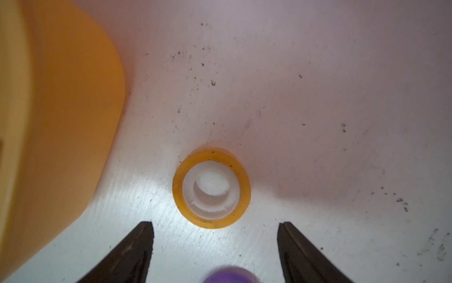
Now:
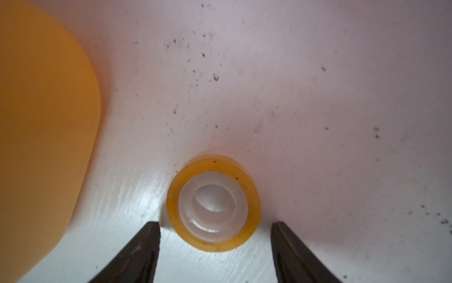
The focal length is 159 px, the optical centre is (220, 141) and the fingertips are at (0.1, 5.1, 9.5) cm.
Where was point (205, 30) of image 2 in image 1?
[204, 44]
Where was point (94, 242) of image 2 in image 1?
[108, 224]
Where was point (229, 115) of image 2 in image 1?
[224, 114]
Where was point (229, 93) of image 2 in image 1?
[224, 96]
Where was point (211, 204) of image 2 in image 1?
[210, 188]
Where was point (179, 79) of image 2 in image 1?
[183, 84]
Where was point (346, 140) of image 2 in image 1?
[320, 134]
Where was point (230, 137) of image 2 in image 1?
[225, 132]
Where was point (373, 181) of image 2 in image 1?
[342, 167]
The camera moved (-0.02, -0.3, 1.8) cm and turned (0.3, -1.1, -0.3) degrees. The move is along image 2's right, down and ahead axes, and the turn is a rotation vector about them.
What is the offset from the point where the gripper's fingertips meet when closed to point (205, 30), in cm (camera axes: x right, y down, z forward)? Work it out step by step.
Match in image 1: (204, 44)
Lens distortion: small
Corrected for the turn = (204, 44) rotated by (-0.3, 1.1, 0.3) degrees = (208, 45)
Parallax in y = 45 - 30 = 15 px
Pixels from centre = 45 - 141 = -96 px
Depth = (focal length * move down - pixels from centre * move ahead) / parallax = (159 * (-0.3) - (-96) * 1.8) / 15 = (-47.7 - (-172.8)) / 15 = 125.1 / 15 = 8.3 cm
Right of the camera ≈ -0.8 cm
Down from the camera ≈ -5.4 cm
From the fingertips = (right, down, depth) - fingertips = (-0.8, -5.4, 8.3) - (0.1, 5.1, 9.5) = (-0.9, -10.5, -1.2) cm
If I closed now, would that point be between the fingertips? no
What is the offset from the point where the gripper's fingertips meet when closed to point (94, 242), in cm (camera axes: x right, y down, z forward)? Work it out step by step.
Match in image 1: (108, 224)
Lens distortion: small
Corrected for the turn = (108, 224) rotated by (-0.3, 1.1, 0.3) degrees = (112, 223)
Parallax in y = 223 - 242 = -19 px
Pixels from centre = 223 - 141 = 82 px
Depth = (focal length * move down - pixels from centre * move ahead) / parallax = (159 * (-0.3) - 82 * 1.8) / (-19) = (-47.7 - 147.6) / (-19) = -195.3 / (-19) = 10.3 cm
Right of the camera ≈ -8.2 cm
Down from the camera ≈ 6.1 cm
From the fingertips = (right, down, depth) - fingertips = (-8.2, 6.1, 10.3) - (0.1, 5.1, 9.5) = (-8.3, 1.0, 0.8) cm
If I closed now, would that point be between the fingertips? no
